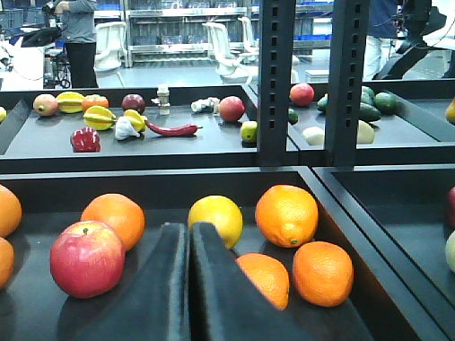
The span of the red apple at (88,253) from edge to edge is 93 mm.
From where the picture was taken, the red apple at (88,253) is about 571 mm away.
